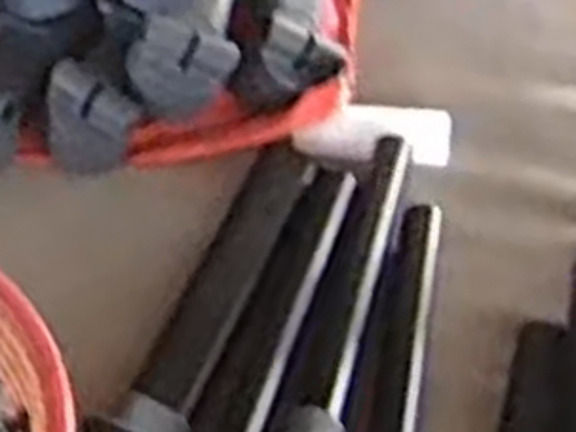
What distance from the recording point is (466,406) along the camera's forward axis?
34.24 inches

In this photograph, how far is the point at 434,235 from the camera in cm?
90.0

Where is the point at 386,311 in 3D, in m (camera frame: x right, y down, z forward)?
(0.064, 0.063, 0.871)

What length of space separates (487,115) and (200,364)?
1.054 feet

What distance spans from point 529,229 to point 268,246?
198mm

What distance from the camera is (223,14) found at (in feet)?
3.177

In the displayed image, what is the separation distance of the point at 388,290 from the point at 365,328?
3.8 cm

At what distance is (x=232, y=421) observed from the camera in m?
0.800

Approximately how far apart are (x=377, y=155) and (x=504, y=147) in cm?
12.2

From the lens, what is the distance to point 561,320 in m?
0.894

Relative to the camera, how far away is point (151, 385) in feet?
2.725

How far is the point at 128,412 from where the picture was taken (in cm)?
79.9

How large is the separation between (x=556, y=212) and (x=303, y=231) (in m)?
0.200

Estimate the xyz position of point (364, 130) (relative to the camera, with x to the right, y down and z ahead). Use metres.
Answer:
(0.053, -0.060, 0.951)

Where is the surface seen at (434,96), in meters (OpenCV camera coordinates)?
(0.111, -0.090, 1.031)

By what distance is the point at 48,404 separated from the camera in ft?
2.472

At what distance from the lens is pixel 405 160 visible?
954mm

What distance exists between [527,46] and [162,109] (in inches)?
12.80
